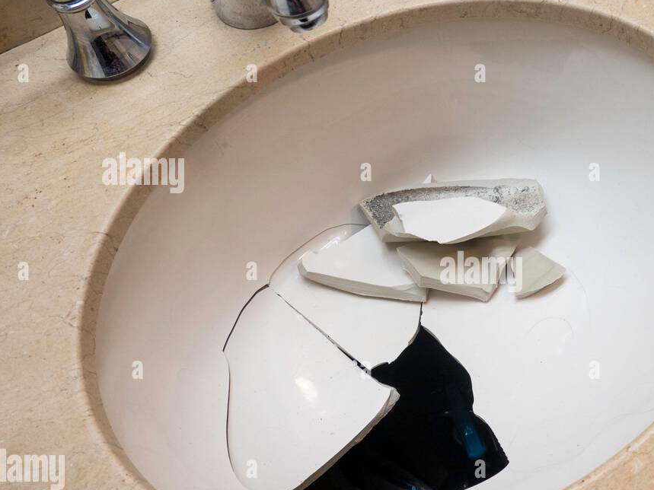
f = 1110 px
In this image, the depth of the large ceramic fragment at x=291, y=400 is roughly 711 mm.
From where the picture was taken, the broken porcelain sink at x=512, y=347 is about 729 mm away.
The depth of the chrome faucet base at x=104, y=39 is 687 mm.
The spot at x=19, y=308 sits 623 mm from the camera.
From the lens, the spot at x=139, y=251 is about 671 mm away.
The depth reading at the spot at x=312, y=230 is 778 mm.
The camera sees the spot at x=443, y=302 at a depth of 752 mm.
